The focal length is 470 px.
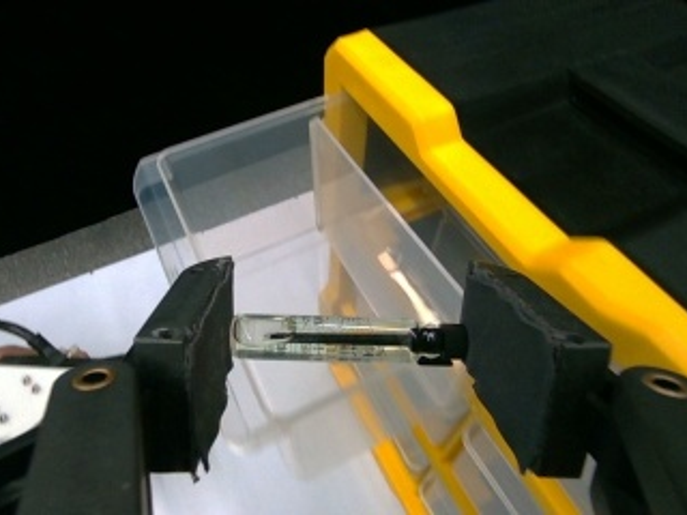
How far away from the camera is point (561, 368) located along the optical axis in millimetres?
69

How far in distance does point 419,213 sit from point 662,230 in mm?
156

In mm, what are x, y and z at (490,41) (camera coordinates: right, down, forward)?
(58, -85, 190)

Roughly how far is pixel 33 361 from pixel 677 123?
338 mm

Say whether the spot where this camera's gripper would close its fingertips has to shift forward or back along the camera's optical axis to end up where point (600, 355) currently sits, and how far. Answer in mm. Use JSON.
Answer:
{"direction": "back", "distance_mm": 44}

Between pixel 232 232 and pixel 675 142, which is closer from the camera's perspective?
pixel 675 142

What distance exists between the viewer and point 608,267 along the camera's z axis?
12.6 cm

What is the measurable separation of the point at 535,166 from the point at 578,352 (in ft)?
0.338

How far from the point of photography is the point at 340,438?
171 millimetres

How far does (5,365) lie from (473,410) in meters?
0.254

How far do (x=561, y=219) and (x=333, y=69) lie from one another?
112mm

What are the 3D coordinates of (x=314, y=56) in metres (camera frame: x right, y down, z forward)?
(-0.065, -0.436, 1.009)

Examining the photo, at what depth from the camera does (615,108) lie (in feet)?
0.557

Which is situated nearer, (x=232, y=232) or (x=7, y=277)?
(x=232, y=232)

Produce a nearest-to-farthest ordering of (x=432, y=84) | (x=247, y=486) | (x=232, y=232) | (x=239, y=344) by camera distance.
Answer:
1. (x=239, y=344)
2. (x=432, y=84)
3. (x=232, y=232)
4. (x=247, y=486)

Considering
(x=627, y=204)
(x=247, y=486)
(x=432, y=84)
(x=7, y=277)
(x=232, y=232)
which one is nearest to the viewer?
(x=627, y=204)

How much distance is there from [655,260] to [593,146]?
2.04 inches

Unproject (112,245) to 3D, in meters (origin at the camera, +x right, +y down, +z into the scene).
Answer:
(-0.601, -0.031, 1.164)

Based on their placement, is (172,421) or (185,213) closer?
(172,421)

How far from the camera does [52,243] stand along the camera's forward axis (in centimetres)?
115.6

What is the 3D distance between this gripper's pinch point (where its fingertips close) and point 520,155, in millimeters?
87

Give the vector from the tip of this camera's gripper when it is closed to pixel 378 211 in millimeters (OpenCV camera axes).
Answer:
(15, -24, 69)

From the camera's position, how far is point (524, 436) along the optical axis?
0.076 meters

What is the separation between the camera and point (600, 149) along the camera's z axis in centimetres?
16.4

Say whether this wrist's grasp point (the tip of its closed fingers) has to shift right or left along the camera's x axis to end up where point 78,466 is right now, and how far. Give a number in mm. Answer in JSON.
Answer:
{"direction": "left", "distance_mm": 27}

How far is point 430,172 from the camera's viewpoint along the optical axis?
0.162m

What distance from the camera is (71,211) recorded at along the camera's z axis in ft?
3.486
